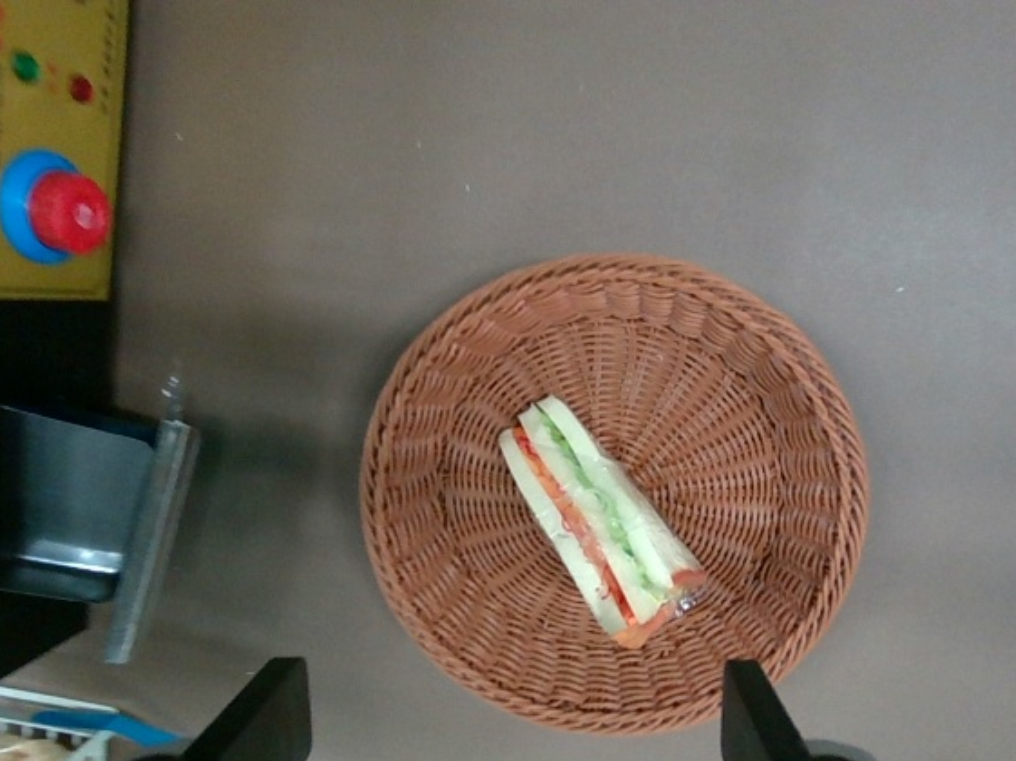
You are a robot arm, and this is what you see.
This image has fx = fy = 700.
To crop the basket weave out of the photo while keeping the sandwich, which edge should you trim from: top or bottom? Format: JSON Answer: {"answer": "top"}
With only a small cloth at hand, which would be harder to cover completely, the sandwich or the basket weave? Format: JSON Answer: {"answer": "the basket weave"}
Where should a highlight box go to cover the basket weave, left or right? Format: JSON Answer: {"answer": "right"}
If the robot must push one through a tight opening, which is the riskier choice, the basket weave or the sandwich? Format: JSON Answer: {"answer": "the basket weave"}
